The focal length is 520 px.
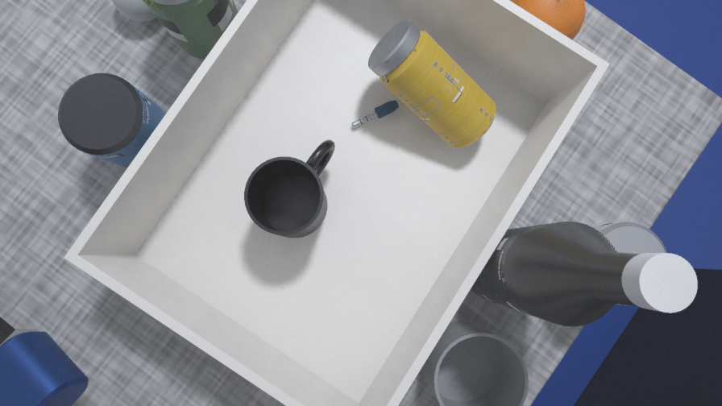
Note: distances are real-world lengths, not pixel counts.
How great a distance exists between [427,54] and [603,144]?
0.802 ft

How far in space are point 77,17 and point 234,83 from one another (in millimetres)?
212

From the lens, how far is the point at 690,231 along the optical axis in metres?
1.185

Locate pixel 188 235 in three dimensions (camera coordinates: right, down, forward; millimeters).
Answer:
(-184, 35, 553)

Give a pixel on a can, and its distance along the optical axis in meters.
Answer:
(108, 118), 0.454 meters

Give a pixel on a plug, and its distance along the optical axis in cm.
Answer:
(378,113), 55.9 cm

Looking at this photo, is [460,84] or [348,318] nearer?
[460,84]

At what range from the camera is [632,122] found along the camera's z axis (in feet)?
1.909

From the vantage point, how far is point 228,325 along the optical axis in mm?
513

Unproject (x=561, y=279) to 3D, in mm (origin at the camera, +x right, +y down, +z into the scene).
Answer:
(131, 50, 340)

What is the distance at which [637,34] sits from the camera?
1.226 meters

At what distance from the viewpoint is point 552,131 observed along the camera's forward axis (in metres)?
0.471

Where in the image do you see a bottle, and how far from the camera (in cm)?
(580,275), 32.6 cm

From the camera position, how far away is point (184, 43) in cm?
53.2

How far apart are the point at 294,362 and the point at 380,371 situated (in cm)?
8.9

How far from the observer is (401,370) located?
0.455 metres

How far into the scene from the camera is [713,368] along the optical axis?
0.857m

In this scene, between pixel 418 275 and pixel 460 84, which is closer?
pixel 460 84

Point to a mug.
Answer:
[289, 193]

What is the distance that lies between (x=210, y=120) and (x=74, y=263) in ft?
0.601
